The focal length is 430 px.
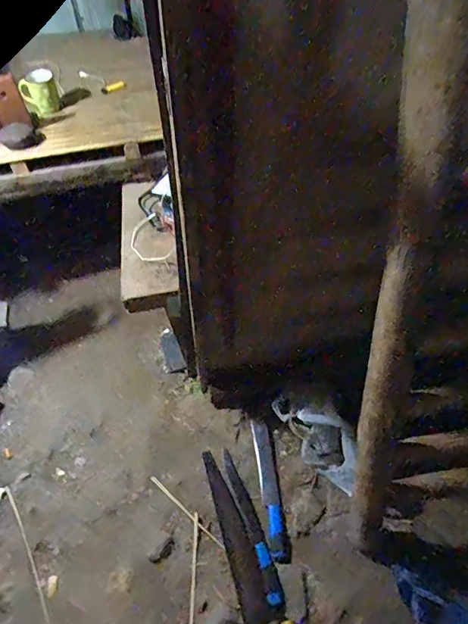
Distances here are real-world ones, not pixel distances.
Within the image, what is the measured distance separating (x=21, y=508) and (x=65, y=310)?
720 millimetres

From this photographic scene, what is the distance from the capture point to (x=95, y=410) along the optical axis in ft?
4.330

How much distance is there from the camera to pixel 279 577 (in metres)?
1.090

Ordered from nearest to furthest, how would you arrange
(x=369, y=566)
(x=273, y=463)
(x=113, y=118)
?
(x=369, y=566)
(x=273, y=463)
(x=113, y=118)

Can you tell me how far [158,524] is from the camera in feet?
3.811

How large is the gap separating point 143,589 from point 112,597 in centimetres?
7.8

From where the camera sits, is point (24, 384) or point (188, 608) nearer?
point (188, 608)

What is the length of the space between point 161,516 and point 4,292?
0.984 meters

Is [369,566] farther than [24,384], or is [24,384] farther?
[24,384]

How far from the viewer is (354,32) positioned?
31.8cm

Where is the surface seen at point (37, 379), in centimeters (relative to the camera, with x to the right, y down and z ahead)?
(-63.1, 21.8, 136.9)

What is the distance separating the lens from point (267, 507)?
117.0 cm

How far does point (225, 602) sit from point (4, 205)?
4.486 feet

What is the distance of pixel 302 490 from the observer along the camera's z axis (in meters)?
1.193

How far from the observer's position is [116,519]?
1.174m

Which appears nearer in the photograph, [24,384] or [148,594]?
[148,594]

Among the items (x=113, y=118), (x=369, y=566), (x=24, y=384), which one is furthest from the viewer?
(x=113, y=118)

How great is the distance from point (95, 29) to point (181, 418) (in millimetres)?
1875

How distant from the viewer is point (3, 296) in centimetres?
156.9

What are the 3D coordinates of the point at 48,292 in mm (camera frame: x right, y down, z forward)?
(-698, -73, 1608)

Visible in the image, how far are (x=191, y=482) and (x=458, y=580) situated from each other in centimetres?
87.1

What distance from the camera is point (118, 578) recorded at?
1098 mm

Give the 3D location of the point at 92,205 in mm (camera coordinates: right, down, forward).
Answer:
(-481, -360, 1444)
